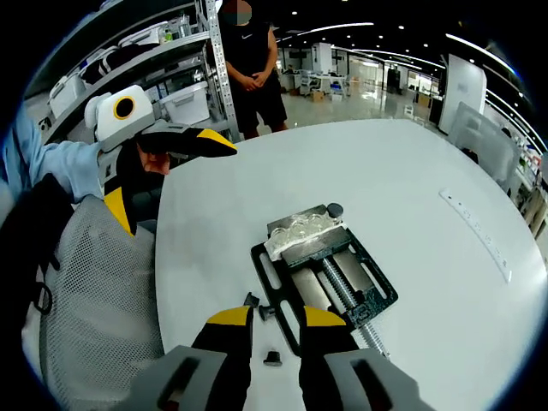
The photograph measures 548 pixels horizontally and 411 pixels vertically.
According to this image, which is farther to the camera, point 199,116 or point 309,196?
point 199,116

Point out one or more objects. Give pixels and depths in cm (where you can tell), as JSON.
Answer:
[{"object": "mesh chair", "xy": [103, 282]}, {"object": "loose stoppers", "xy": [251, 300], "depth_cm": 18.3}, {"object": "vise", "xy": [364, 294], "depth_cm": 15.8}]

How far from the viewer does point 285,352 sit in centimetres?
14.9

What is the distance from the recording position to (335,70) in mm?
3296

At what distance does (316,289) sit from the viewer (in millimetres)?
171

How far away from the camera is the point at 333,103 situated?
345.6 centimetres

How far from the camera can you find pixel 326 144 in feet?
1.457

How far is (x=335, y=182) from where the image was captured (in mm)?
326

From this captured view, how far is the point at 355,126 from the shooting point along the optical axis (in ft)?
1.803

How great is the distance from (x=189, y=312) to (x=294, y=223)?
6.73 inches

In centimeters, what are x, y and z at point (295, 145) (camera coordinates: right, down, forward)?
(5.1, -19.1, 44.8)

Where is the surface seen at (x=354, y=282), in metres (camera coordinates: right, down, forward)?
(0.082, 0.067, 0.168)

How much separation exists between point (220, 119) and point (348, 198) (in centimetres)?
90.5

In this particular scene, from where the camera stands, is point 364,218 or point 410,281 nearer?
point 410,281

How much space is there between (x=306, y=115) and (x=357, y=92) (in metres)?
2.605

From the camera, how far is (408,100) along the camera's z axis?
346.4 cm

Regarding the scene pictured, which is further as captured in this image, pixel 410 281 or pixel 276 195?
pixel 276 195

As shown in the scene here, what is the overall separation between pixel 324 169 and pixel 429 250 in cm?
25.9
